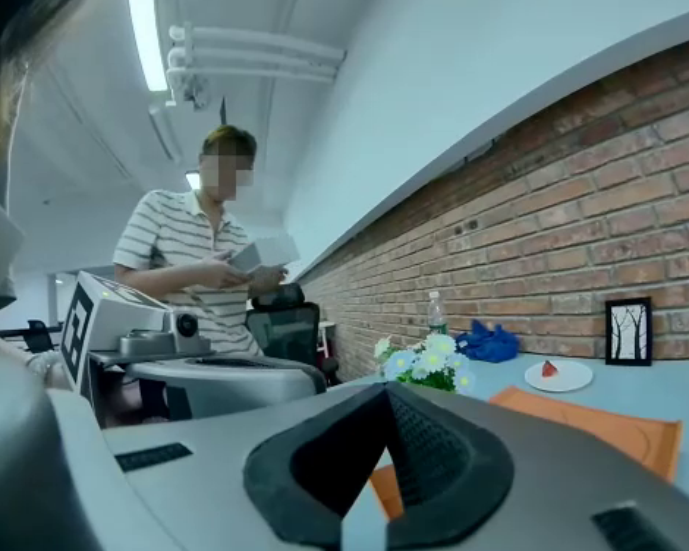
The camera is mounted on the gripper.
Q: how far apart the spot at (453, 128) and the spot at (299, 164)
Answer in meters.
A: 2.768 meters
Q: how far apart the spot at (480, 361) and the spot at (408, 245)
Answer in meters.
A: 0.643 meters
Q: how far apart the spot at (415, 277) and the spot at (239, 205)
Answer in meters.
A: 4.809 meters
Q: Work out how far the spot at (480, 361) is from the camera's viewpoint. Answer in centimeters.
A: 56.5 centimeters
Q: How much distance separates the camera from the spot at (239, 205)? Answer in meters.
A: 4.710 meters
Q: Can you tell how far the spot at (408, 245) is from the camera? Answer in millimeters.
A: 1049 millimeters
